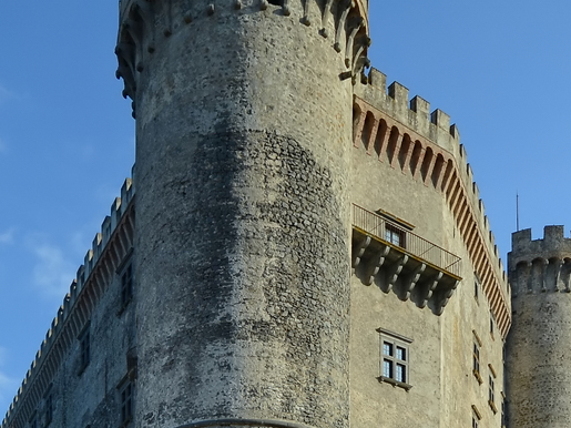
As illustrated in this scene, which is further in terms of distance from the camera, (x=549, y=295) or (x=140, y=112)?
(x=549, y=295)

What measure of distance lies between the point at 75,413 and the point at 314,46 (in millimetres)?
17483

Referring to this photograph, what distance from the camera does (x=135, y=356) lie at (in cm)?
3395

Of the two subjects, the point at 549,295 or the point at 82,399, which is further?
the point at 549,295

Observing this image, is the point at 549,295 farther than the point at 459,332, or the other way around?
the point at 549,295

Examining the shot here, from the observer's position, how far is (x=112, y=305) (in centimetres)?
3936

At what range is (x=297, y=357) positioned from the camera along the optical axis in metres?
28.7

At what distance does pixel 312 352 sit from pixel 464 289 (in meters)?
12.7

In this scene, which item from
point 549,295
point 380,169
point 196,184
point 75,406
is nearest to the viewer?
point 196,184

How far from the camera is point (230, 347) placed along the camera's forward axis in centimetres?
2815

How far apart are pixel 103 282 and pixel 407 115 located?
11.7 meters

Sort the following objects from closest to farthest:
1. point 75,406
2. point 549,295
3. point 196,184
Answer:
point 196,184 → point 75,406 → point 549,295

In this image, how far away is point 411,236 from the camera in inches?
1411

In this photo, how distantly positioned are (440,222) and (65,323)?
15.8 metres

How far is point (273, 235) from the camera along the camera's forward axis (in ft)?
96.7

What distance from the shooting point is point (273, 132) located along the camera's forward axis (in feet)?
100

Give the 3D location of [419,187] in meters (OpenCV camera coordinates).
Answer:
(4.02, -0.76, 37.13)

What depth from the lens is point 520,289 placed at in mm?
52592

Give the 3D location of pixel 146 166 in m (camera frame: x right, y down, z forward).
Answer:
(-3.64, -1.24, 32.02)

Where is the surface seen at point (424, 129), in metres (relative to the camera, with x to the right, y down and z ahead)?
(4.17, -2.53, 37.50)

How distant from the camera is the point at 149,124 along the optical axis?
32316mm

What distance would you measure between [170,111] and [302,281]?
19.0 ft

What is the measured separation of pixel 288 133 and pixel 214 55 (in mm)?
2779
